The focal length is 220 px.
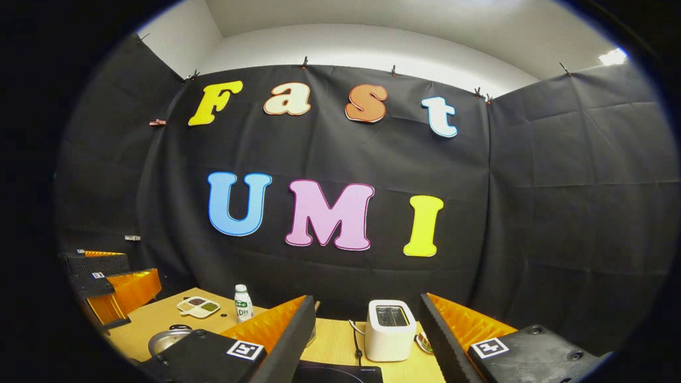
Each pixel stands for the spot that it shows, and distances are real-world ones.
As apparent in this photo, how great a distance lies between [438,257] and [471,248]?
196 mm

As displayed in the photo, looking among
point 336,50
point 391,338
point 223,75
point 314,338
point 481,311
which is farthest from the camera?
point 336,50

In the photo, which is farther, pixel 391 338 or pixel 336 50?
pixel 336 50

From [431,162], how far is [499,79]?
139.0cm

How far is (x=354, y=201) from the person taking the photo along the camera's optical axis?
3.128 feet

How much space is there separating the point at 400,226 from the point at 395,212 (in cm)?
7.9

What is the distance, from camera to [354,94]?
110.0 cm

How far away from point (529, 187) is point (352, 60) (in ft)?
4.702

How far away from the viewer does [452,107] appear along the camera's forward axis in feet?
3.548

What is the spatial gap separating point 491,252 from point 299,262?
94.1 cm

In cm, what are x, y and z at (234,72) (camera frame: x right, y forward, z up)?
(-68.1, 99.8, 83.0)

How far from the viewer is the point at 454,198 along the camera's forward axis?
950 millimetres

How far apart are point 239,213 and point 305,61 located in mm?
1140

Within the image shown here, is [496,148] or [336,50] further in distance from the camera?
[336,50]

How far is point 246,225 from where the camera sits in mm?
934

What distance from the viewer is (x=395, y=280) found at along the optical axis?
872 millimetres

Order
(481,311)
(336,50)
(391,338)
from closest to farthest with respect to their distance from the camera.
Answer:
1. (391,338)
2. (481,311)
3. (336,50)

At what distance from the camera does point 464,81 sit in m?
1.261

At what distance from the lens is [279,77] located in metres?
1.078

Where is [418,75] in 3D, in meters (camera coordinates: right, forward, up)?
(0.536, 1.283, 0.990)

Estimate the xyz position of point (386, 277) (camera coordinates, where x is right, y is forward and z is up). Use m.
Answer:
(0.201, 0.877, -0.441)

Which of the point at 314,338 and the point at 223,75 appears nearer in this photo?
the point at 314,338

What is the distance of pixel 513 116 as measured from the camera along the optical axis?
89.9 centimetres
